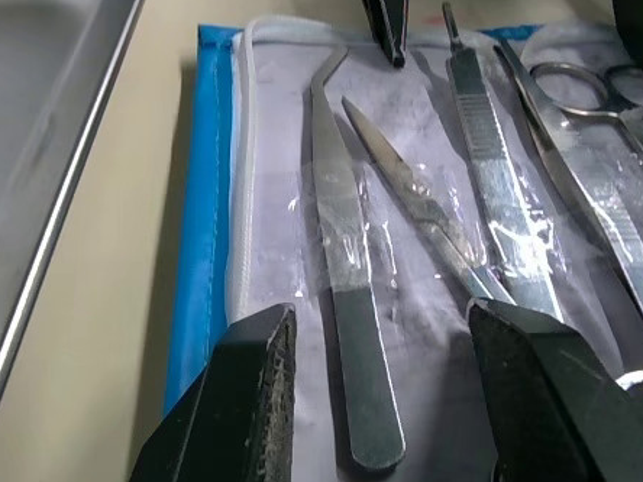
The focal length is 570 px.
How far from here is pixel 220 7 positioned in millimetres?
199

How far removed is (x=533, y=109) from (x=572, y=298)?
61 millimetres

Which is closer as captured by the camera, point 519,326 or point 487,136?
point 519,326

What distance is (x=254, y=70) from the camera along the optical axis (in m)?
0.16

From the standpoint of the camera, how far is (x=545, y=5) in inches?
7.88

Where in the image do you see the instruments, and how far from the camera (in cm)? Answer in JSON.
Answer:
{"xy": [488, 206], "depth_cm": 12.9}

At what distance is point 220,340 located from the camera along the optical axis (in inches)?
3.09

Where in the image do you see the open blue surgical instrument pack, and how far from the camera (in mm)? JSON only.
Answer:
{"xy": [202, 206], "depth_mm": 123}

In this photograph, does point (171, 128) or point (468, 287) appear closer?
point (468, 287)

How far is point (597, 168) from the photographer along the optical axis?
0.447 ft

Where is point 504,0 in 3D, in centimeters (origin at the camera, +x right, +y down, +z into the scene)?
(6.4, -8.4, 20.2)

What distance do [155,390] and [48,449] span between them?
0.067 ft

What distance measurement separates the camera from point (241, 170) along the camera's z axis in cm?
13.0

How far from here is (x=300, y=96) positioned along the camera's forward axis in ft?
0.51

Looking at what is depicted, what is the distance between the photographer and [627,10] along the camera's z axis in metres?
0.17

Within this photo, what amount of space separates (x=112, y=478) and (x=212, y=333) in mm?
30

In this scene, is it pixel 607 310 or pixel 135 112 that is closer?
pixel 607 310

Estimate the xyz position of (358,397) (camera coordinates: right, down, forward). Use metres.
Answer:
(0.006, 0.027, 0.098)

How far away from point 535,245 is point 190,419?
0.277 feet
